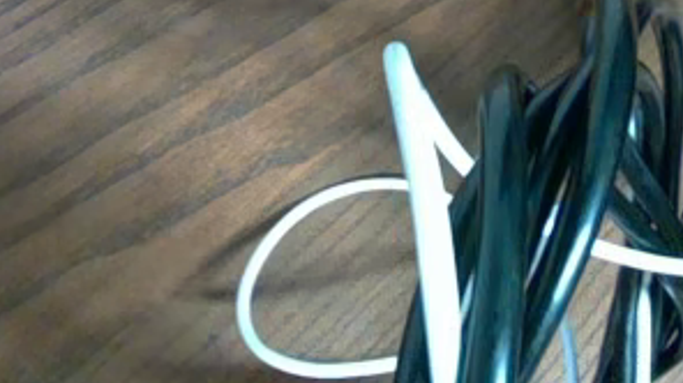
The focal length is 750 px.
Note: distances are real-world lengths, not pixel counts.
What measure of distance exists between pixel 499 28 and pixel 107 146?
124 mm

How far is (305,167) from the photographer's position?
0.217 metres

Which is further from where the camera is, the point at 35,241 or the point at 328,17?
the point at 328,17

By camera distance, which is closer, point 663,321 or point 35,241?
point 663,321

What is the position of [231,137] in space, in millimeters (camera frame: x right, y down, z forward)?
(-30, -15, 215)

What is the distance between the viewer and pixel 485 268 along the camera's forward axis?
0.258 feet

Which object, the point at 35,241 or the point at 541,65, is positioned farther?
the point at 541,65

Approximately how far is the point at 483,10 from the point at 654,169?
0.414ft

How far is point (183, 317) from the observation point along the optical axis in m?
0.200

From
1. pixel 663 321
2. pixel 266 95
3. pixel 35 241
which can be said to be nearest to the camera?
pixel 663 321

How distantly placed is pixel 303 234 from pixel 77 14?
8.7 centimetres

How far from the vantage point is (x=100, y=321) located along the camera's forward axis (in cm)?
19.7

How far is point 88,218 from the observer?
8.00 inches

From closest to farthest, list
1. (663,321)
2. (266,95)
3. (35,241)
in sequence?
(663,321), (35,241), (266,95)

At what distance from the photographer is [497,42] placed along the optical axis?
0.783 ft

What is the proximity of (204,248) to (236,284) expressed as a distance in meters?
0.013

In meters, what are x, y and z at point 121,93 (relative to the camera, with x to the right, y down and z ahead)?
(-0.059, -0.027, 0.214)

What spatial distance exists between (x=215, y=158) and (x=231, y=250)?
26mm

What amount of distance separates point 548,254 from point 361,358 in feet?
0.418

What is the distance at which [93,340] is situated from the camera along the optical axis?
0.195 meters

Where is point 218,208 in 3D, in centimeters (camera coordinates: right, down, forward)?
(-3.3, 0.5, 20.9)

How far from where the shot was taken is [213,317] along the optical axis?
0.201 metres

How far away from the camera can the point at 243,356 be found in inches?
7.87
